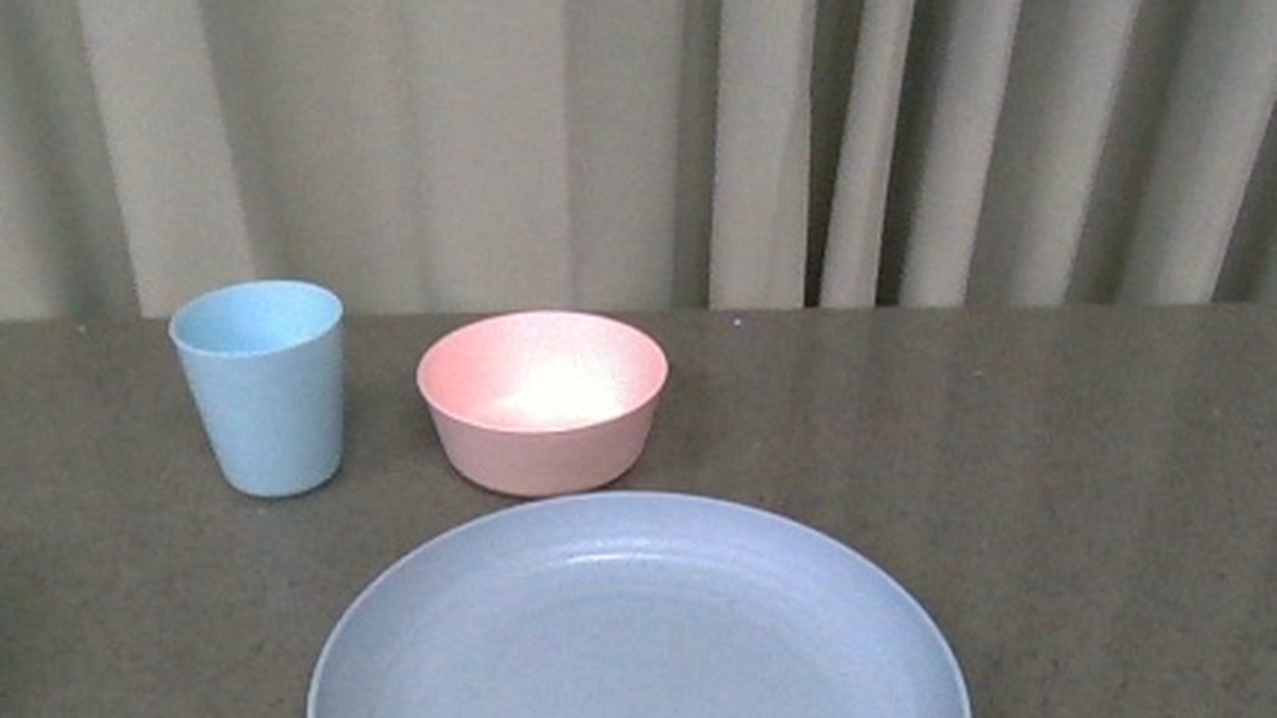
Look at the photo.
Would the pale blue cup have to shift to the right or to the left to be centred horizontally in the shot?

Right

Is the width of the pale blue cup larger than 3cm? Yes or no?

Yes

